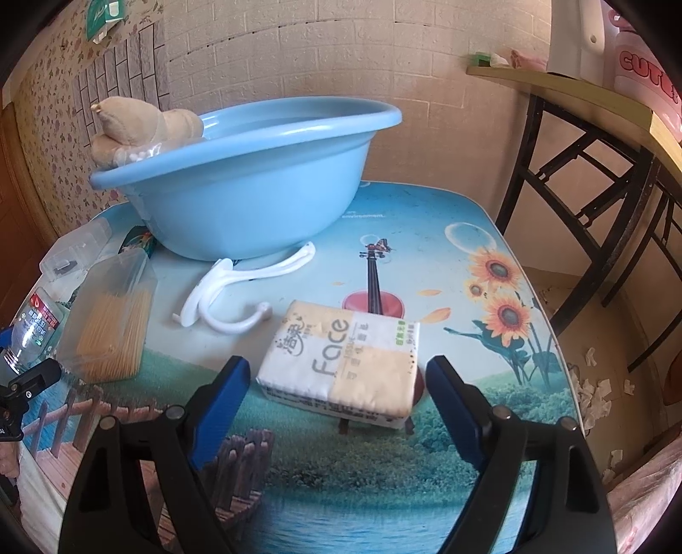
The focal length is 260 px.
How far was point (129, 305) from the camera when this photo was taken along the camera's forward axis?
129mm

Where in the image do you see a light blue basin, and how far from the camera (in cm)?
(251, 179), 11.7 cm

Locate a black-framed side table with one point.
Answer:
(596,179)

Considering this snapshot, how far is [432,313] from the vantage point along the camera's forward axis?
5.73 inches

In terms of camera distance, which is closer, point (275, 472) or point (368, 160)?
point (275, 472)

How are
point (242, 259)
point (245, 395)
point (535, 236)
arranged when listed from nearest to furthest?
point (245, 395)
point (242, 259)
point (535, 236)

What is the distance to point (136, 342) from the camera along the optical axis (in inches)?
4.76

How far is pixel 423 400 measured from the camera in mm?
109

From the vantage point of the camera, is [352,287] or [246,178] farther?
[352,287]

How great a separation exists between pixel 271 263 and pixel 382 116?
0.120 meters

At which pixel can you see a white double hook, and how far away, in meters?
[207,289], 0.139 meters

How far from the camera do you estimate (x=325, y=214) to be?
0.571ft

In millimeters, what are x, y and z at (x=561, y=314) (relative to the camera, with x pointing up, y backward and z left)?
(-52, -363, -428)

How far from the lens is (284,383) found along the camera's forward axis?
0.095 meters

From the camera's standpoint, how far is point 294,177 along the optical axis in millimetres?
129

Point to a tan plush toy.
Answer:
(140, 128)

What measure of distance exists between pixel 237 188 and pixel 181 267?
9.7 cm

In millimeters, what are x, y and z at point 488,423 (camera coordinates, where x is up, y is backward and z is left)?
(-42, -63, -46)

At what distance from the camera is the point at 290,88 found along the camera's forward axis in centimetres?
54.7

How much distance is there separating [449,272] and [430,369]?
3.48 inches

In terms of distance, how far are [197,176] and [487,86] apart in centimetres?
75.4
